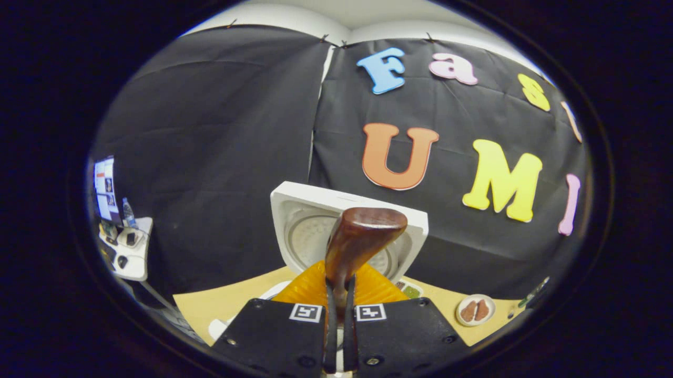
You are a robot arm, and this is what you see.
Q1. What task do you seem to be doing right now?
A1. I seem to be holding a brown wooden-looking object by its end above a table.

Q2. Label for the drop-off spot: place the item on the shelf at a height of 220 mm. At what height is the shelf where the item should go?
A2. The shelf is at a height of 220 mm.

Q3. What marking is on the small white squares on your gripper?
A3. They have black-and-white square marker patterns printed on them.

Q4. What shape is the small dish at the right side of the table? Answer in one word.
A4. Round

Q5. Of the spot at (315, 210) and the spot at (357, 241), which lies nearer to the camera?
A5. the spot at (357, 241)

